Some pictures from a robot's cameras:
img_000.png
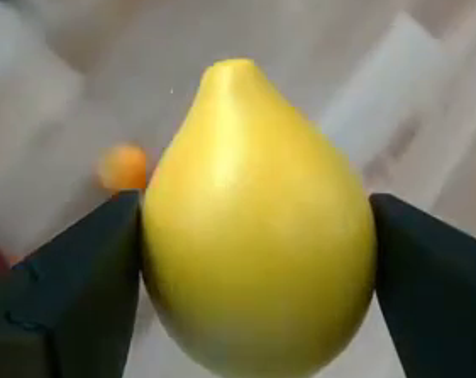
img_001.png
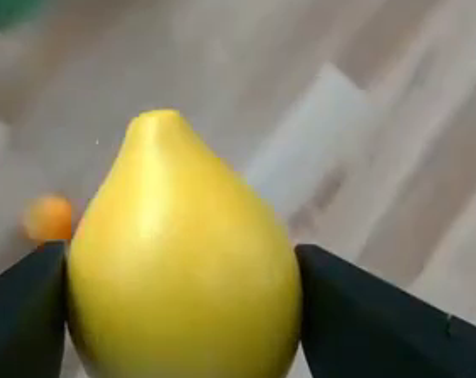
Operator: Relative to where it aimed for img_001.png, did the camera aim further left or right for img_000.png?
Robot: left
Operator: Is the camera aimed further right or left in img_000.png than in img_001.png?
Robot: left
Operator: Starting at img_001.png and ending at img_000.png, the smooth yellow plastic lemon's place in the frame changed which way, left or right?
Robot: right
